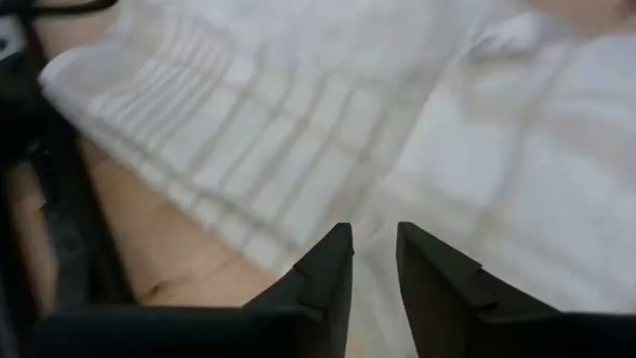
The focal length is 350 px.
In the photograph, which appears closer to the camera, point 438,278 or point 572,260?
point 438,278

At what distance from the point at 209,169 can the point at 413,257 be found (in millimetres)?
160

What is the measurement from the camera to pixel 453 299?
0.061 metres

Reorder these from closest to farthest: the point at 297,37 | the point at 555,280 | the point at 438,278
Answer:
the point at 438,278, the point at 555,280, the point at 297,37

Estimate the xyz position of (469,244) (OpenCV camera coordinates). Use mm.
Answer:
(84, 37, 190)

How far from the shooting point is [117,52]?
231mm

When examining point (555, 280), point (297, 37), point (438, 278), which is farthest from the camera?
point (297, 37)

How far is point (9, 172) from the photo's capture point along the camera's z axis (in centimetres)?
20.9

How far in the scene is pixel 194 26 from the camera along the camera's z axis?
0.239 metres

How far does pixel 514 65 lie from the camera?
20.9 cm

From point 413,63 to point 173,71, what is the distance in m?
0.154

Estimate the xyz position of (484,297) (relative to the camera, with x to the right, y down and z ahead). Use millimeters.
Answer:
(29, 21, 60)

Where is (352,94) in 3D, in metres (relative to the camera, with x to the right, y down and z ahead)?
(0.021, -0.052, 0.215)

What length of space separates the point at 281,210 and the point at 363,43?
11.8 cm

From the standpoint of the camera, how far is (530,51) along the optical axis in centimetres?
21.0

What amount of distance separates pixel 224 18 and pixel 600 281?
276mm

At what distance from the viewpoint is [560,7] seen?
215 millimetres

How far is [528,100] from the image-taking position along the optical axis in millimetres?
204

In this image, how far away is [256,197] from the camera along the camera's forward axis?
0.209m

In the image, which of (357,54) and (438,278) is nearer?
(438,278)

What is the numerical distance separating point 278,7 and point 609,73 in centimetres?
21.2

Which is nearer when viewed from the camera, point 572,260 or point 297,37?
point 572,260

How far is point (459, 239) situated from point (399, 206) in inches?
1.47
